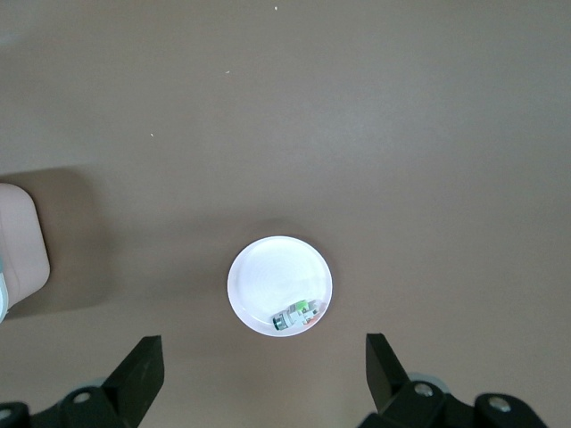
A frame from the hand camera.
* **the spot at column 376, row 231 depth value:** 0.610 meters
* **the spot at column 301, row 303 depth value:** 0.618 meters
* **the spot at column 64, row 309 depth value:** 0.636 meters
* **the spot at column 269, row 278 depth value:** 0.618 meters
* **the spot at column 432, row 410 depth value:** 0.095 meters
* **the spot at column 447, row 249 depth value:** 0.612 meters
